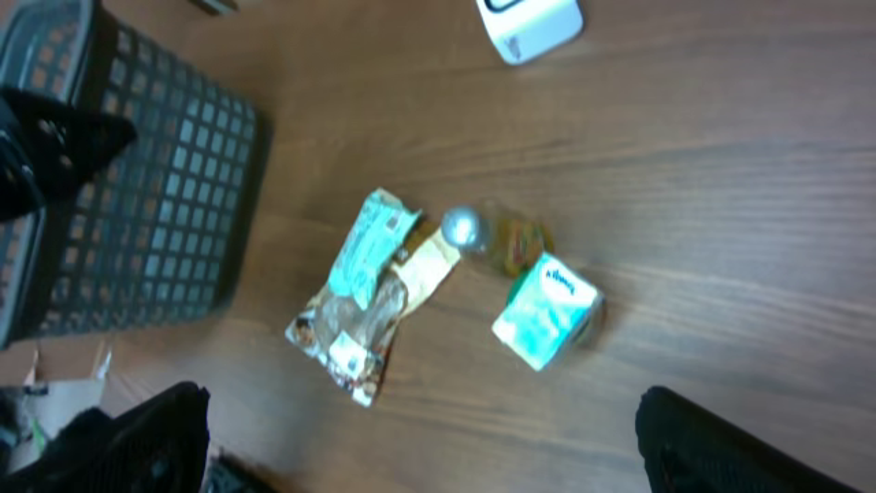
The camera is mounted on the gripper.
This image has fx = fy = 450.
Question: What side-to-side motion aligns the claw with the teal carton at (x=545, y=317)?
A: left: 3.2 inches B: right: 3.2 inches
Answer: B

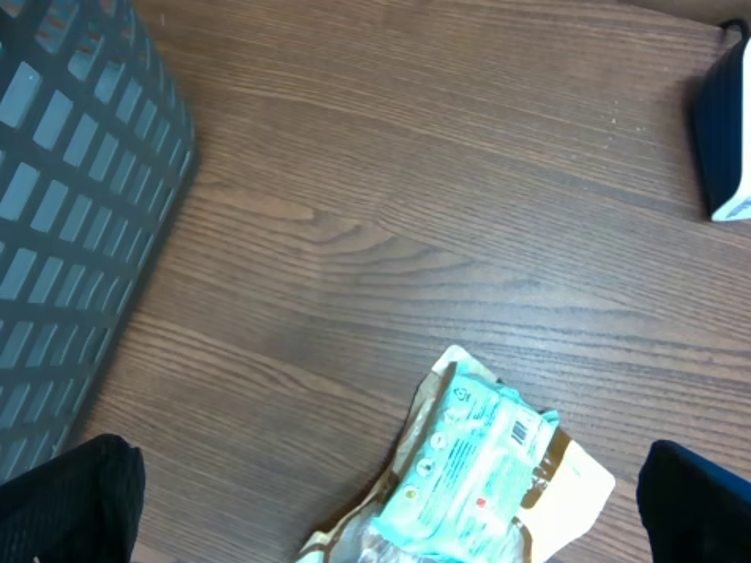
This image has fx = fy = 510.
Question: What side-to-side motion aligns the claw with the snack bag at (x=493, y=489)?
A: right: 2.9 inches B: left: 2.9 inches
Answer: A

